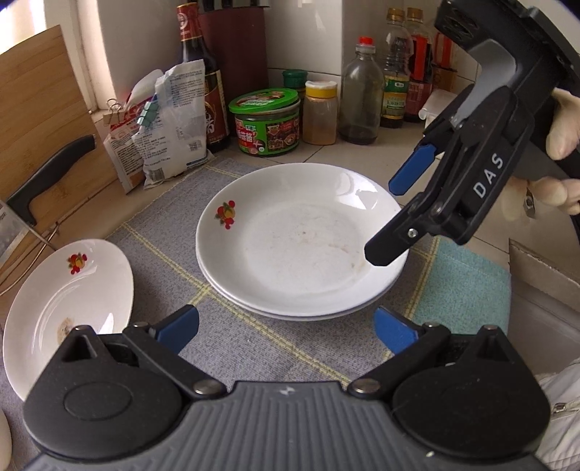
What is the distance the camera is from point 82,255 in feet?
0.758

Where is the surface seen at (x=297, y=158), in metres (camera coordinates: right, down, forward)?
(0.015, -0.122, 0.377)

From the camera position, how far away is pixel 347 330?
0.647ft

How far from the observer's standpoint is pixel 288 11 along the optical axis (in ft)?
1.070

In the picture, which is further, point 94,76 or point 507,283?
point 94,76

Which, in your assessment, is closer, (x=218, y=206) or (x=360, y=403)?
(x=360, y=403)

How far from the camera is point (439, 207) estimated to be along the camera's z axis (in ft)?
0.302

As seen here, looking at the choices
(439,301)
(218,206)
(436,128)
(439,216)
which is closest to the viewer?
(439,216)

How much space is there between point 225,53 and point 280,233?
30.6 cm

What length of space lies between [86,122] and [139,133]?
3.05 inches

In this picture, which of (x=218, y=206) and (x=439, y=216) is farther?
(x=218, y=206)

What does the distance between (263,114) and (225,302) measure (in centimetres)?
25.1

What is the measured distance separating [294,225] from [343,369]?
144 mm

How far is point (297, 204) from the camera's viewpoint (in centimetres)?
28.6

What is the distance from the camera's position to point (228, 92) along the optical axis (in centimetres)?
37.6

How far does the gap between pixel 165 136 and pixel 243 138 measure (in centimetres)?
11.5

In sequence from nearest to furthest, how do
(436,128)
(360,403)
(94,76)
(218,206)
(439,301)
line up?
(360,403) → (436,128) → (439,301) → (218,206) → (94,76)

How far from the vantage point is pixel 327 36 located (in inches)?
12.97

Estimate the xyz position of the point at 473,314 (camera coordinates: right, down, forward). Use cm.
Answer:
(16.7, 6.4, 19.5)

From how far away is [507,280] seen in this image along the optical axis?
0.213 metres

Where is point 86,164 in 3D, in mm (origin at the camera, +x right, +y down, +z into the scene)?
(-241, -94, 249)

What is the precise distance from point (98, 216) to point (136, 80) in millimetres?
224

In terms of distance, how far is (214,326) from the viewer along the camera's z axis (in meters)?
0.204
